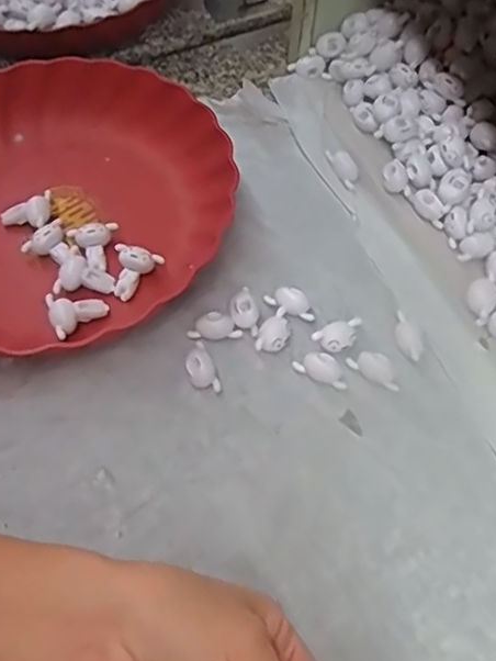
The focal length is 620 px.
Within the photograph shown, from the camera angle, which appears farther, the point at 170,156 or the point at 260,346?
the point at 170,156

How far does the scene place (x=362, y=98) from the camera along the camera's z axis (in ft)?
1.55

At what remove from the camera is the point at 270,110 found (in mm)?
477

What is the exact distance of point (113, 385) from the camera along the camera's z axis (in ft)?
1.26

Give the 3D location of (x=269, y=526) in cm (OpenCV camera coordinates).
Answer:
(1.1, 10.5, 35.3)

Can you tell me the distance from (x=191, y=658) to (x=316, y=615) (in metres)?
0.10

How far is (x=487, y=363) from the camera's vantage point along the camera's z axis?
39.6 cm

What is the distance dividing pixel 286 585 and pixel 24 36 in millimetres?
443

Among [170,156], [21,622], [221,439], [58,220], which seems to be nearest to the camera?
[21,622]

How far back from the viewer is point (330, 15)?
0.47 meters

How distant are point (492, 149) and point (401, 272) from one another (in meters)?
0.12

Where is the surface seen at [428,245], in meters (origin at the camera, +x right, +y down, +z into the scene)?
(0.125, -0.060, 0.434)

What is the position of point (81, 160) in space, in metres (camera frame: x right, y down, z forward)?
(-0.133, -0.135, 0.483)

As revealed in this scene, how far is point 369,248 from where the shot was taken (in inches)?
17.43

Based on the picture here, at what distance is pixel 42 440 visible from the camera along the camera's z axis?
36.6 cm

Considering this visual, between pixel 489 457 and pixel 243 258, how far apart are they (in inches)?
7.68

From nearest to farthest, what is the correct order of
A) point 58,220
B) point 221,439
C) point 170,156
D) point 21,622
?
point 21,622, point 221,439, point 58,220, point 170,156

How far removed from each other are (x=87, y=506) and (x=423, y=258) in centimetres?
26.6

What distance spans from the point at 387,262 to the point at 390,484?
0.494 ft

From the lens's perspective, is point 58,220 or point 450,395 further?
point 58,220

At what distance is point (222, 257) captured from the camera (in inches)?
16.79

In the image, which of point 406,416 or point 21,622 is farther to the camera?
point 406,416

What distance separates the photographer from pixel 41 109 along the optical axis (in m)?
0.48
